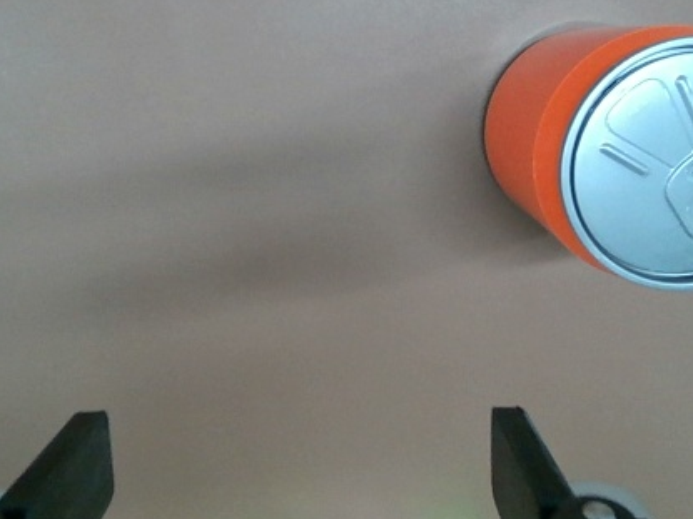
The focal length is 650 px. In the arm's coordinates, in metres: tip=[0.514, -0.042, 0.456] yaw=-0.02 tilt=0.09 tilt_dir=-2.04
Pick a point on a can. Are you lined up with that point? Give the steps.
Can: at (662, 146)
Going straight down, the gripper lands at: (347, 149)
Offset right in the picture ~ 0.204 m
Offset up in the picture ~ 0.030 m
Picture right, in the arm's axes = (cos(yaw), sin(yaw)) = (cos(-0.02), sin(-0.02)) = (1.000, -0.020)
Picture up, in the arm's axes = (-sin(yaw), cos(yaw)) = (0.020, 1.000)
Move = offset right * picture right + offset up * picture up = 0.204 * (1.000, -0.020) + 0.030 * (0.020, 1.000) = (0.205, 0.026) m
Target = tip + move = (0.514, -0.042) + (0.205, 0.026) = (0.719, -0.016) m
Distance to move = sqrt(0.205**2 + 0.026**2) = 0.207 m
Lined up (within 0.02 m)? 0.207 >= 0.02, so no
